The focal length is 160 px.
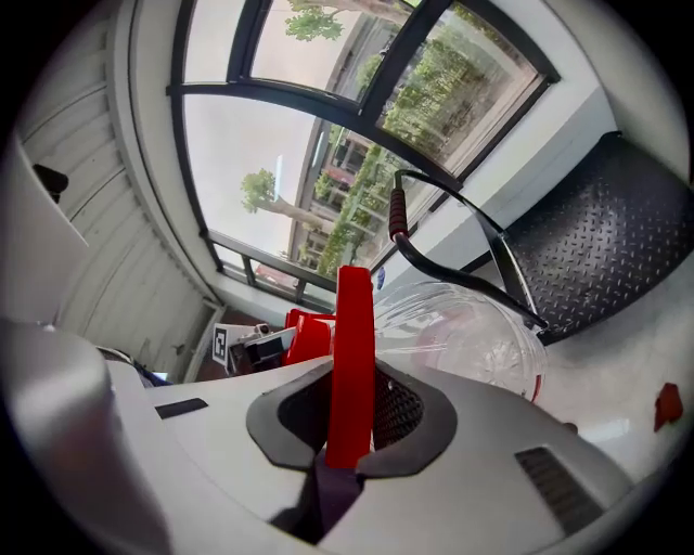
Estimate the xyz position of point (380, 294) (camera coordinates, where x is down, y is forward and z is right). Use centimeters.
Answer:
(14.9, 140.8, 23.2)

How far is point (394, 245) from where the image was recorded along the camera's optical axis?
1.323m

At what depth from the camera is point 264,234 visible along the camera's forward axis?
5.409 ft

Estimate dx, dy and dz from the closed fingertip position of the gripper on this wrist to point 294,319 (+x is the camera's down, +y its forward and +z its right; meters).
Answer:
(0.013, 0.138, -0.085)

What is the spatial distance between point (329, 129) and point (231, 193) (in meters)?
1.096

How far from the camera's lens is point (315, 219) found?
1396 mm

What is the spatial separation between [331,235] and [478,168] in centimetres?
125.8

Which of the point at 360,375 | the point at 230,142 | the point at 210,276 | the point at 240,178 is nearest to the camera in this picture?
the point at 360,375

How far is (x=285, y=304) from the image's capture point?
8.358 feet

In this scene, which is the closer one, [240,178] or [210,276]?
[240,178]

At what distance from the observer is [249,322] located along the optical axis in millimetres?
2993

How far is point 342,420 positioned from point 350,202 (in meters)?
1.303

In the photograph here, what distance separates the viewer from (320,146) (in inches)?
34.67

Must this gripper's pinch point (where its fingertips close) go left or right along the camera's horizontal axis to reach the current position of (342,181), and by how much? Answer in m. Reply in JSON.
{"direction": "left", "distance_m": 0.072}

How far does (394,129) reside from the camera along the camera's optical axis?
71.5 centimetres

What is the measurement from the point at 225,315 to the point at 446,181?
3989 millimetres

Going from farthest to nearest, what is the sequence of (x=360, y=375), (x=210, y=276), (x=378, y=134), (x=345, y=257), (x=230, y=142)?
(x=210, y=276) → (x=345, y=257) → (x=230, y=142) → (x=378, y=134) → (x=360, y=375)

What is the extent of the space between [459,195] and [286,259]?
183.0 cm

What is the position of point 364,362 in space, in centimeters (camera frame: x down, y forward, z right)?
(4.7, 8.5, 0.6)

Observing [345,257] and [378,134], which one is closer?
[378,134]

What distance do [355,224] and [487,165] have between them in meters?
1.035

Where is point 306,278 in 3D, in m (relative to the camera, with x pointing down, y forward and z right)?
(0.011, 1.926, -0.562)

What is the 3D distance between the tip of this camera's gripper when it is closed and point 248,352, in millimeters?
191

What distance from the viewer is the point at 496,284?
77.7 cm

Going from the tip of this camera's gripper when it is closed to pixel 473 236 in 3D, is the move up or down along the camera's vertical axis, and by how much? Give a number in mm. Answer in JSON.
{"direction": "up", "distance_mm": 272}

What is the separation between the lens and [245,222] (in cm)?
153.1

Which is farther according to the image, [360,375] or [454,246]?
[454,246]
